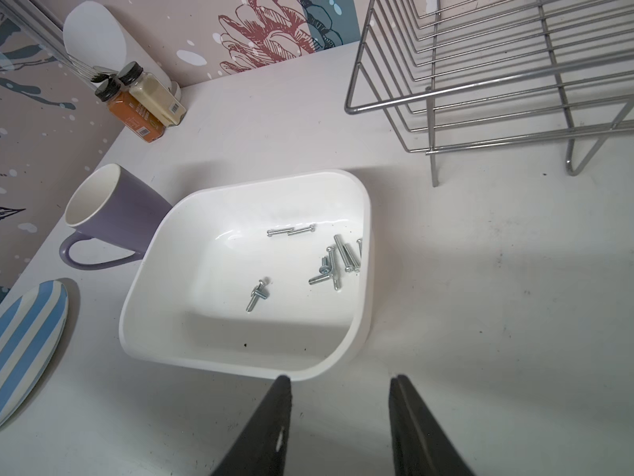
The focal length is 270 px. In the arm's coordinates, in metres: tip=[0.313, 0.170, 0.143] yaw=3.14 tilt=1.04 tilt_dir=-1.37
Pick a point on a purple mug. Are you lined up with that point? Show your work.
Purple mug: at (116, 210)
Where the gripper would land if lowered straight down: (396, 399)
Gap right in the image ≈ -0.277 m
Gap up in the image ≈ 0.167 m
Image right, in the arm's axes = (cos(yaw), sin(yaw)) = (cos(3.14), sin(3.14)) = (-1.000, 0.002)
Image up, in the arm's axes = (-sin(yaw), cos(yaw)) = (-0.002, -1.000)
Move = gap right × image right + gap up × image up = -0.277 × (-1.000, 0.002) + 0.167 × (-0.002, -1.000) = (0.277, -0.168) m
Goal = tip + move = (0.313, 0.170) + (0.277, -0.168) = (0.590, 0.002) m
Length of the move = √(0.277² + (-0.168)²) = 0.324 m
Lined up (within 0.02 m)? 0.324 ≥ 0.02, so no
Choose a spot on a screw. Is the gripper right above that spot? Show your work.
Screw: at (338, 242)
Where the gripper would land if lowered straight down: (396, 399)
Gap right in the image ≈ -0.044 m
Gap up in the image ≈ 0.132 m
Image right, in the arm's axes = (cos(yaw), sin(yaw)) = (cos(3.14), sin(3.14)) = (-1.000, 0.002)
Image up, in the arm's axes = (-sin(yaw), cos(yaw)) = (-0.002, -1.000)
Move = gap right × image right + gap up × image up = -0.044 × (-1.000, 0.002) + 0.132 × (-0.002, -1.000) = (0.044, -0.132) m
Goal = tip + move = (0.313, 0.170) + (0.044, -0.132) = (0.357, 0.038) m
Length of the move = √(0.044² + (-0.132)²) = 0.139 m
Lined up (within 0.02 m)? 0.139 ≥ 0.02, so no
